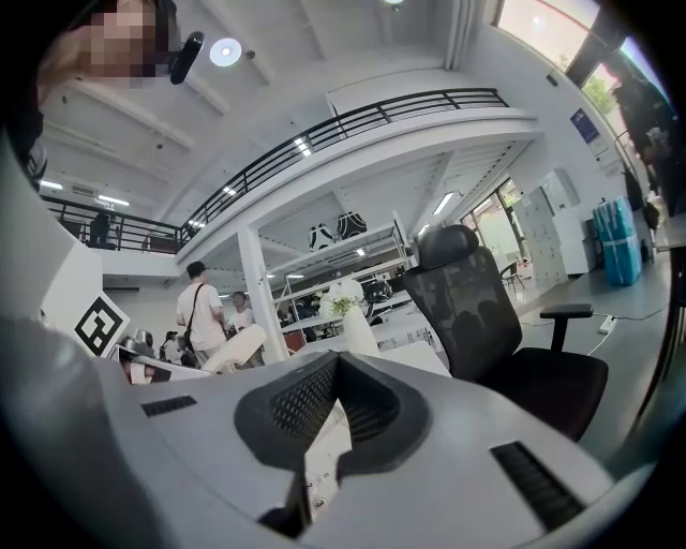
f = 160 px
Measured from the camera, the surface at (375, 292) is 6.2 ft away.
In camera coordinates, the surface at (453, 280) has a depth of 2.1 ft.
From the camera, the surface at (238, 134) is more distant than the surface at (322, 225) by 2.0 ft.
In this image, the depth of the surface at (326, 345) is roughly 7.0 ft.
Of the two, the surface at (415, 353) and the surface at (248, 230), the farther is the surface at (248, 230).
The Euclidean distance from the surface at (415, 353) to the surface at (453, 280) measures 1.3 ft.
